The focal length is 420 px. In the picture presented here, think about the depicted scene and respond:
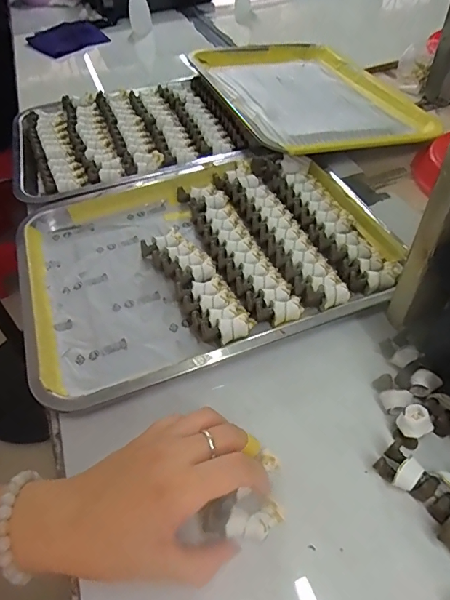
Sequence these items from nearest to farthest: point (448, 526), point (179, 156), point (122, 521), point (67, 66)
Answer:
point (122, 521) < point (448, 526) < point (179, 156) < point (67, 66)

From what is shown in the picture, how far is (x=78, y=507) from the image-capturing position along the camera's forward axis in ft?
0.758

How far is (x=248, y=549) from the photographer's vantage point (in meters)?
0.259

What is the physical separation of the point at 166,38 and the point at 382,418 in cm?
96.9

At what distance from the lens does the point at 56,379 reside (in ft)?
1.145

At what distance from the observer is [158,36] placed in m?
0.936

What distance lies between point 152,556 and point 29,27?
1265mm

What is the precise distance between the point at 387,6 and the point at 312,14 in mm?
209

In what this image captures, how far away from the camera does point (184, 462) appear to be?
23.8 cm

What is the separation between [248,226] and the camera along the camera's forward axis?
44.2 centimetres

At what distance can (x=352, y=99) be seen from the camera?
0.634 meters

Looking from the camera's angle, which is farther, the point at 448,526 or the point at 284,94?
the point at 284,94

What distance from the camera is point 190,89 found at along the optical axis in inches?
25.89

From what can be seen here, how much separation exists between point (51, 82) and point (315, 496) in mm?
920

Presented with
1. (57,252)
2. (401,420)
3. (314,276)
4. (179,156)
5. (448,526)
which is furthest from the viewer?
(179,156)

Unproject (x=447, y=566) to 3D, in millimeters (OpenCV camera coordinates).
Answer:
(133, 160, 253)

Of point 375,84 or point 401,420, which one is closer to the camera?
point 401,420

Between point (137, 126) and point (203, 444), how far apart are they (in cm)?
47.5

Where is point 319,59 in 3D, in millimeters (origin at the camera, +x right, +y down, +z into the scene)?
(163, -414, 722)

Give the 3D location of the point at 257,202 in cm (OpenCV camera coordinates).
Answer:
(3.5, -10.5, 45.1)

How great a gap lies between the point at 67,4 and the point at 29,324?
3.716 feet

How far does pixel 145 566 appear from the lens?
23.3 centimetres
